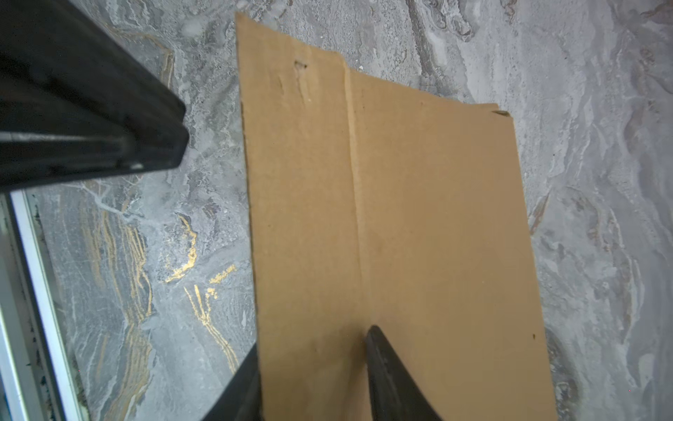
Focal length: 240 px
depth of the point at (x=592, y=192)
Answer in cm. ~24.8 cm
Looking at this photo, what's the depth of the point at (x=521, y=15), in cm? ~25.5 cm
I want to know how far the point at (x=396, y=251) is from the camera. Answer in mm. ~107 mm
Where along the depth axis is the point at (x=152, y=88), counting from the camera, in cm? ~7.3 cm
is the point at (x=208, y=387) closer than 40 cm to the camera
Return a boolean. True
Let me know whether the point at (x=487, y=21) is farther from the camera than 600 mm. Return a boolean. False
